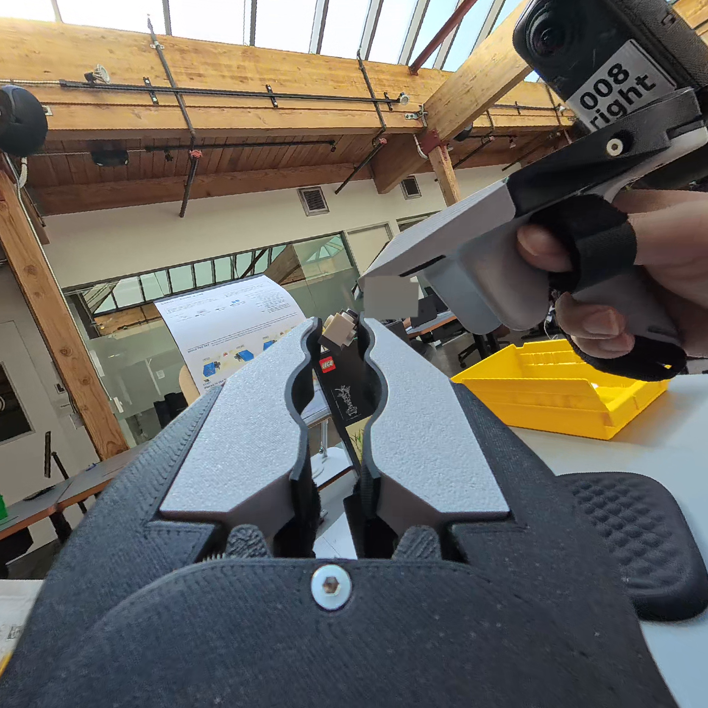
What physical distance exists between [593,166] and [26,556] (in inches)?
204.48

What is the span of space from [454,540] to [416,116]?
5.696m

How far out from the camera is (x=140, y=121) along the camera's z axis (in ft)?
9.133

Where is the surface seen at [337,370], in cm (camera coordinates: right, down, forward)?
(-3.2, 3.1, 62.5)

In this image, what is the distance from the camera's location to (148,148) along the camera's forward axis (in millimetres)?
3405

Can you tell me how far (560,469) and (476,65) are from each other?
5.214 m

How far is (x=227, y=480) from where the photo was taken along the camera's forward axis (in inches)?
2.73

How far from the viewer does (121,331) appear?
12.907ft

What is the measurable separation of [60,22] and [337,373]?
4.001 metres

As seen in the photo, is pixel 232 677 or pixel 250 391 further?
pixel 250 391

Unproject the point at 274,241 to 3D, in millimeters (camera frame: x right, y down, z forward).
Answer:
(-1134, -1569, 4734)

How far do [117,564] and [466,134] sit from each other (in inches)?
236.87

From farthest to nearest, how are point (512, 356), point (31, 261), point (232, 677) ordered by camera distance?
point (31, 261)
point (512, 356)
point (232, 677)

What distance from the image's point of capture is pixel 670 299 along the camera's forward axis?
0.163 meters

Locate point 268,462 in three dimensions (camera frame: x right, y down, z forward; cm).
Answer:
(-1.9, 2.3, 7.3)

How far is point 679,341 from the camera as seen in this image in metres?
0.167

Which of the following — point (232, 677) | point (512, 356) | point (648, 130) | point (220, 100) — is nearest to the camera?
point (232, 677)

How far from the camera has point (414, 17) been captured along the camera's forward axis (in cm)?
446.1

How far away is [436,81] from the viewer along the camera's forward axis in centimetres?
499.3

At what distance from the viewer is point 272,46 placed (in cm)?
377.4

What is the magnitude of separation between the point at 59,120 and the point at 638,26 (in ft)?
12.127

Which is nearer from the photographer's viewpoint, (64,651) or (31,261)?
(64,651)

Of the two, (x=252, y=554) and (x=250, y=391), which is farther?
(x=250, y=391)
